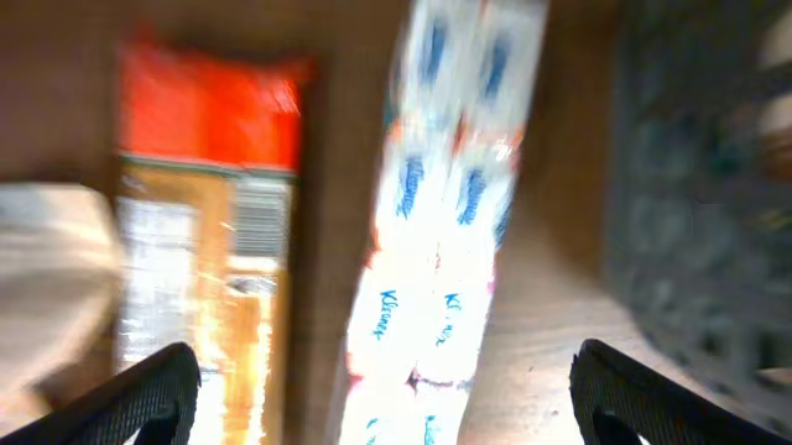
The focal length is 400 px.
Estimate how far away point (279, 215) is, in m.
0.193
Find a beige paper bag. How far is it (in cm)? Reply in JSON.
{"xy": [45, 284], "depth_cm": 20.0}
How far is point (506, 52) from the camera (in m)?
0.151
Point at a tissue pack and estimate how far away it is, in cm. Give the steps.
Position in the image: (447, 211)
Edge pixels: (375, 210), (503, 233)
Size in the image = √((503 − 375)² + (233 − 210)²) = 130 px
True size ≈ 5.5 cm
Depth = focal length × true size / size in the image = 400 × 5.5 / 130 = 16.9 cm
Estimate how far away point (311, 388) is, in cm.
23.8
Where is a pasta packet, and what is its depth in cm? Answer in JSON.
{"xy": [212, 186], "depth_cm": 18.4}
